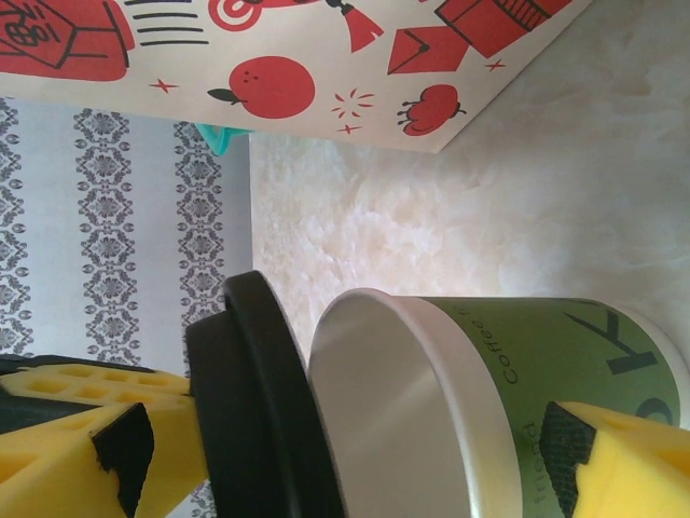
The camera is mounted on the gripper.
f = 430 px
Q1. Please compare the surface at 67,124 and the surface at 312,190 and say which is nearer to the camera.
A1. the surface at 312,190

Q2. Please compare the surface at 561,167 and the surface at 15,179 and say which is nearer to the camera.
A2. the surface at 561,167

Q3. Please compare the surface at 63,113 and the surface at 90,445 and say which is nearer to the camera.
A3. the surface at 90,445

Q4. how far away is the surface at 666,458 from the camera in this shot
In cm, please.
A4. about 6.8 centimetres

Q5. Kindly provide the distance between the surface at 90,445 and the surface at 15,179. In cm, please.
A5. about 65.8 centimetres

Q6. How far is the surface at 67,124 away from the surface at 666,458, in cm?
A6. about 72.5 centimetres

